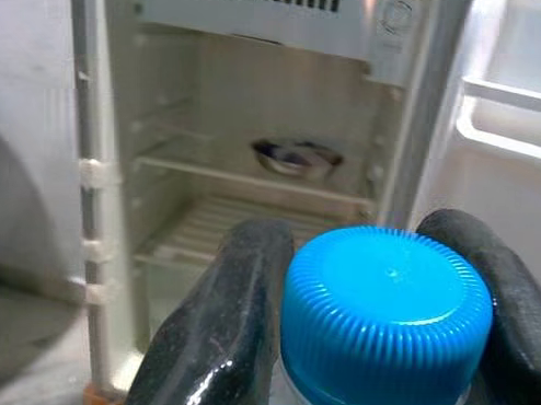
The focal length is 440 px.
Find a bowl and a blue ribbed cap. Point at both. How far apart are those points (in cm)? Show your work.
Bowl: pixel (296, 155), depth ≈ 77.5 cm
Blue ribbed cap: pixel (388, 326), depth ≈ 6.0 cm
Difference in the image plane ≈ 12.1 cm
Depth difference = 77.5 − 6.0 = 71.5 cm
Total distance = √(difference in the image plane² + depth difference²) = √(12.1² + 71.5²) = 72.5 cm
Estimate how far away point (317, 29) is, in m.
0.614
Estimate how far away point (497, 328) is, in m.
0.065
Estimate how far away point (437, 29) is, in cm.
51.4
